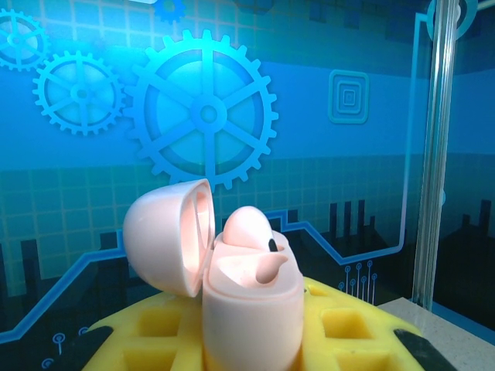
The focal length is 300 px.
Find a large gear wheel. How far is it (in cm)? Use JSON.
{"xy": [153, 143], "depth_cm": 51.5}
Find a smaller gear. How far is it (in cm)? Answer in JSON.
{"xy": [171, 15], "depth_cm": 49.9}
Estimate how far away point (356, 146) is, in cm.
70.0
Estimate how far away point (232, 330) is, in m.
0.058
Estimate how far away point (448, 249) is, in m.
0.787
